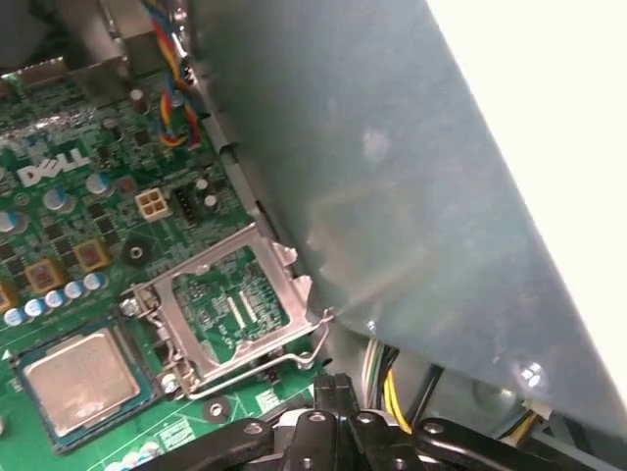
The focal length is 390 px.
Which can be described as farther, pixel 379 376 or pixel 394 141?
pixel 379 376

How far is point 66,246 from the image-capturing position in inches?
6.13

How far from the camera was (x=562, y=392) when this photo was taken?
0.05m

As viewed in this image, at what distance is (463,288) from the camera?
0.06 m

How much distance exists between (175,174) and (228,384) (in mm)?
92

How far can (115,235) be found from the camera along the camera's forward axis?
0.526ft

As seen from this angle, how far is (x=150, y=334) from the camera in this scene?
160 millimetres

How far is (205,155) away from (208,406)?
0.354 ft

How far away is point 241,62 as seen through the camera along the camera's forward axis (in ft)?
0.37

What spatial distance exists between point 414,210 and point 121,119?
0.491ft

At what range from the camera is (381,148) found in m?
0.07

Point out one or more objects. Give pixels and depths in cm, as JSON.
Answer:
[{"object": "motherboard", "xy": [70, 211], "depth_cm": 15.7}, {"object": "power-supply wall", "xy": [391, 178], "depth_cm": 6.6}]

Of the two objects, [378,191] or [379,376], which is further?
[379,376]

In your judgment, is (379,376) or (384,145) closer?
(384,145)

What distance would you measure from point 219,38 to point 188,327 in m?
0.11

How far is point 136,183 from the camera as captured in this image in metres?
0.16

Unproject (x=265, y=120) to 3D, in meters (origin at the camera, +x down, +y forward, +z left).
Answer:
(-0.037, 0.118, 0.015)

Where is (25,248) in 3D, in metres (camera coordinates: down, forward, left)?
(0.003, 0.152, 0.114)
